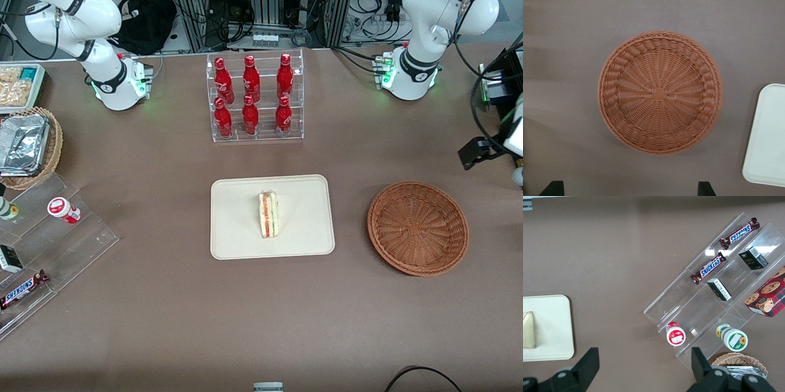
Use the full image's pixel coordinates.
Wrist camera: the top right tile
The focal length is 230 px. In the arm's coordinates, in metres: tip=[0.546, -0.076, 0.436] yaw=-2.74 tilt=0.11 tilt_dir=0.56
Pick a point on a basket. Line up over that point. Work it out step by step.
Basket: pixel (660, 92)
Spot straight below the gripper: (662, 102)
Error right in the picture ~ -0.005 m
Error up in the picture ~ 0.027 m
Picture right, in the arm's axes = (cos(yaw), sin(yaw)) = (cos(-2.74), sin(-2.74)) = (-0.920, -0.391)
Picture up, in the arm's axes = (-sin(yaw), cos(yaw)) = (0.391, -0.920)
Move = error right * picture right + error up * picture up = -0.005 * (-0.920, -0.391) + 0.027 * (0.391, -0.920) = (0.015, -0.023) m
Goal = tip + move = (0.546, -0.076) + (0.015, -0.023) = (0.561, -0.099) m
Distance to move = sqrt(0.015**2 + (-0.023)**2) = 0.027 m
Lined up already (within 0.02 m)? 0.027 >= 0.02, so no
